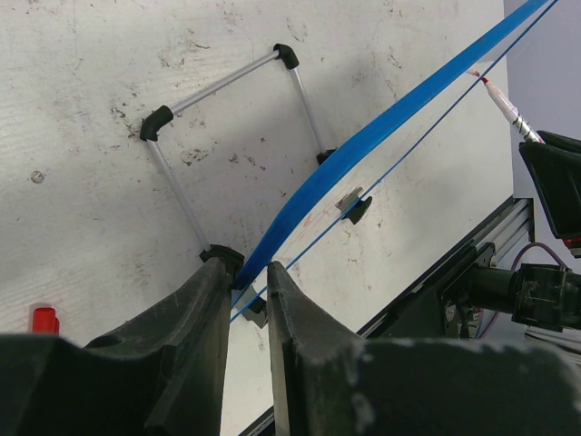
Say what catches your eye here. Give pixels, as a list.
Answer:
- metal wire stand (225, 83)

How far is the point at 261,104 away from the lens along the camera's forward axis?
12.36 inches

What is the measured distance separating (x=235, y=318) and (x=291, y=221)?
19.7 centimetres

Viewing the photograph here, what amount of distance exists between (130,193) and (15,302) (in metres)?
0.09

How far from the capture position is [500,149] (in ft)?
2.27

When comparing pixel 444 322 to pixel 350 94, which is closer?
pixel 350 94

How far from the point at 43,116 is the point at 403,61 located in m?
0.39

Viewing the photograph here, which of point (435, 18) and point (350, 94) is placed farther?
point (435, 18)

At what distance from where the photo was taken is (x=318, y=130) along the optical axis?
0.36m

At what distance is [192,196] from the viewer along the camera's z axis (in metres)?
0.27

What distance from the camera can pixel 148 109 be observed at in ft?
0.81

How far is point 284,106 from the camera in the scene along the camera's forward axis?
0.33 m

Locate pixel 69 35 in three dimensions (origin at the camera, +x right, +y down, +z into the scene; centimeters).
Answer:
(-12.4, -10.3, 21.1)

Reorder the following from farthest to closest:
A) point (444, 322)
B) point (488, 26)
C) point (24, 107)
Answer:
point (488, 26)
point (444, 322)
point (24, 107)

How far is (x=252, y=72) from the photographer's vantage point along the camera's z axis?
1.004 feet

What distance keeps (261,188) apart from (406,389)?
0.957ft

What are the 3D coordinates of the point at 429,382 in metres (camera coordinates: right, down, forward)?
(0.011, 0.013, 0.032)

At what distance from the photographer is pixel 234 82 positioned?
0.967 ft
